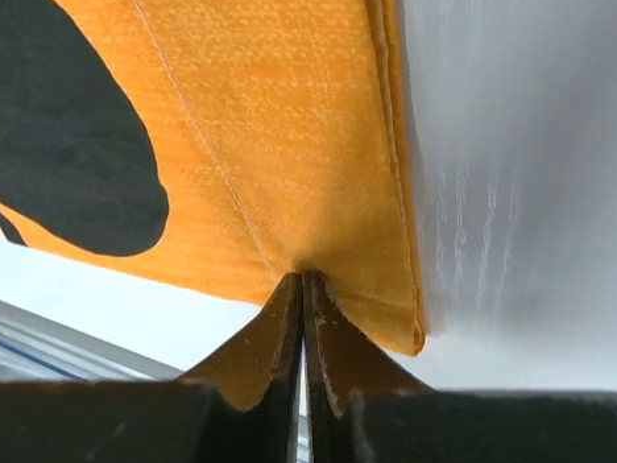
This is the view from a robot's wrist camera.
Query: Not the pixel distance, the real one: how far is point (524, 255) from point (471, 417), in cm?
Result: ~7.7 centimeters
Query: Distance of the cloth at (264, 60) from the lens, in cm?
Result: ~9.7 centimeters
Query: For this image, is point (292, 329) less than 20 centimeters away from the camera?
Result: yes
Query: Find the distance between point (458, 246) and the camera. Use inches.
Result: ~4.3 inches
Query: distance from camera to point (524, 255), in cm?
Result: ~10.3 centimeters
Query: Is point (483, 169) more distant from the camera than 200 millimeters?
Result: no
